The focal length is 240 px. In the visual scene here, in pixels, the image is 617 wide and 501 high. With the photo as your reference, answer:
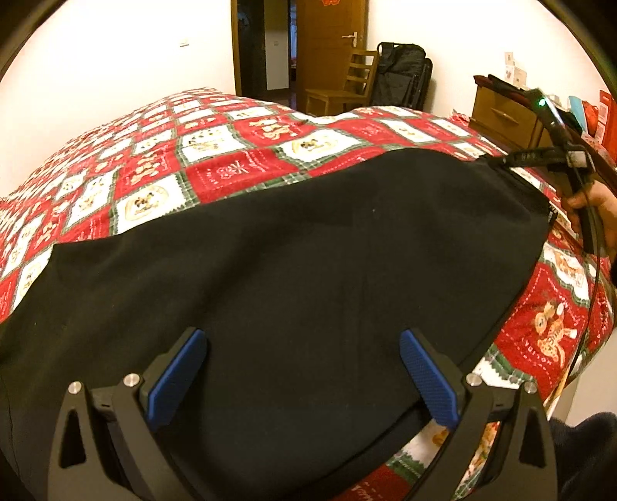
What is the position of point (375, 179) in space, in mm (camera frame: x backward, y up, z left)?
(-184, 69, -62)

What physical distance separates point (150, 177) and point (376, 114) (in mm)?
388

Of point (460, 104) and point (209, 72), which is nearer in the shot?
point (460, 104)

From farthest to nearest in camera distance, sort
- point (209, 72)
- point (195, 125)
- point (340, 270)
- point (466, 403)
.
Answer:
point (209, 72)
point (195, 125)
point (340, 270)
point (466, 403)

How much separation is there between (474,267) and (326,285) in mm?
106

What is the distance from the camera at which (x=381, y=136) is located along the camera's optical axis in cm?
27.6

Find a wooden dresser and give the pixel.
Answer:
(505, 116)

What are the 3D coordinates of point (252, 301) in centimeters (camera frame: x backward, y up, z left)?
(-12.3, -2.1, 2.6)

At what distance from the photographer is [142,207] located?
0.643ft

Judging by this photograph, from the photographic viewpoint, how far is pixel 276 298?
0.125m

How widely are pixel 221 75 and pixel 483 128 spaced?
210.9cm

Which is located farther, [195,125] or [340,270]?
[195,125]

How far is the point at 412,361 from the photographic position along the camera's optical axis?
0.089 metres

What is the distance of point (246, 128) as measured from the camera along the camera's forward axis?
328mm

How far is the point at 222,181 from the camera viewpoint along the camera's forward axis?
0.214 metres

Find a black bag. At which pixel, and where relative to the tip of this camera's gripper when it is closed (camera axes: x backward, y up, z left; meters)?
(401,77), offset (-1.035, 1.329, -0.702)

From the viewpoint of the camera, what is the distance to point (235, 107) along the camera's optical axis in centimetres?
44.2

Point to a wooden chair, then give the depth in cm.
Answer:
[345, 94], 150.6 cm

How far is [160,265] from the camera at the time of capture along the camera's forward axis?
0.437 ft

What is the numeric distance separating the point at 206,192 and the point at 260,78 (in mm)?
4056
